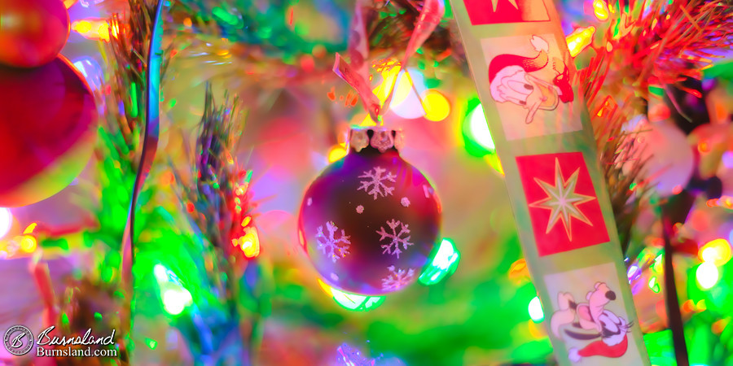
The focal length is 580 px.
Would you say the purple ball ornament at pixel [370, 216] is wider than 0.09 m?
A: No B: Yes
Answer: A
Estimate the actual length of the ornament cap.
A: 0.016 m B: 0.109 m C: 0.057 m D: 0.030 m
Answer: A
